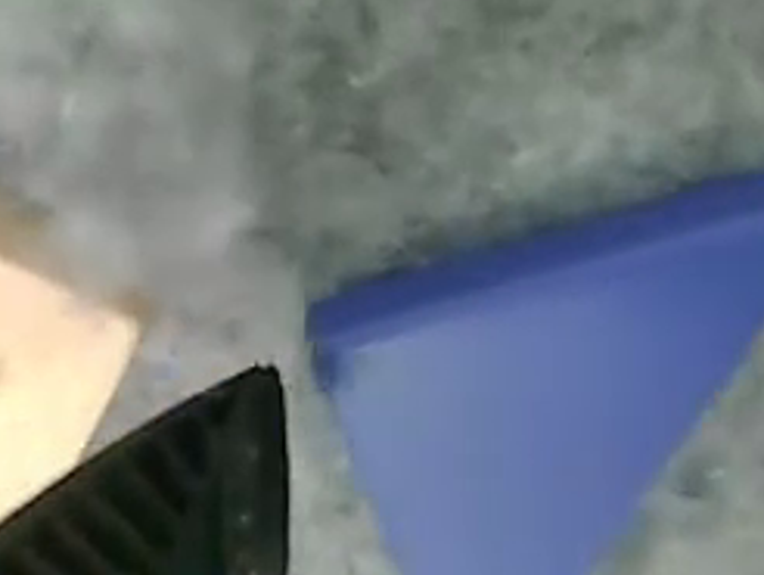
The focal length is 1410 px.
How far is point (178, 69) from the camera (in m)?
0.12
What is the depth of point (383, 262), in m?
0.13
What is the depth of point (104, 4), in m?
0.12
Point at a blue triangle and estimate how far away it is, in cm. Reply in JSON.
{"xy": [517, 386], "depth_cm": 12.5}
